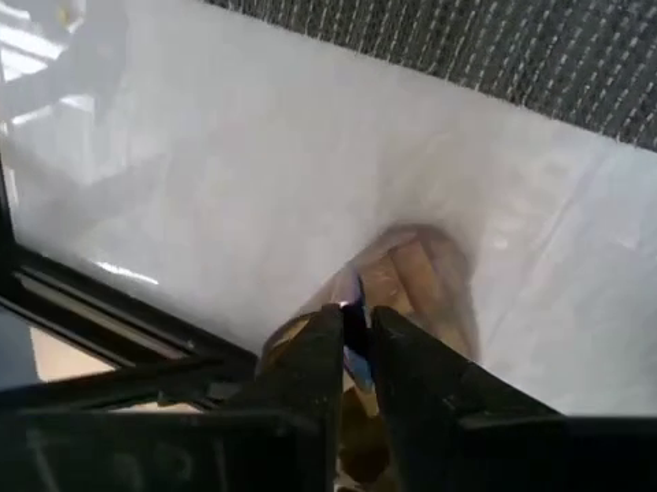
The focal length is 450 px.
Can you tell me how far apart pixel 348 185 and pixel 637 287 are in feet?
0.539

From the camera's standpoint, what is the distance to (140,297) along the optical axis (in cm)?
36.8

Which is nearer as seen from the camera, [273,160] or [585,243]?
[585,243]

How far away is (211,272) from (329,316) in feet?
0.815

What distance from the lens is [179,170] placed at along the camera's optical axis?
0.291m

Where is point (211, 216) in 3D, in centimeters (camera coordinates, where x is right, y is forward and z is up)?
(-8.1, 30.2, 2.0)

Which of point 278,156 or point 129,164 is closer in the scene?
point 278,156

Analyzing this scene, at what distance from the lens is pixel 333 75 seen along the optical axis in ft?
0.759

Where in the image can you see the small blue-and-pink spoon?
(349,325)

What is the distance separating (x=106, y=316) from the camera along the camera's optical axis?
14.54 inches

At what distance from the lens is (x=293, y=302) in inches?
12.61

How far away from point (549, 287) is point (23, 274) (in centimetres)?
41.2

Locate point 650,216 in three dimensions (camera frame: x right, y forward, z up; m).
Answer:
(0.157, 0.218, 0.014)

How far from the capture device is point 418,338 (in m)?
0.083

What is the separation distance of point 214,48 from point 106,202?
0.506 feet

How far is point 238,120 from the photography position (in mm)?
261

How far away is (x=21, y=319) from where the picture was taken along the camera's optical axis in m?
0.409
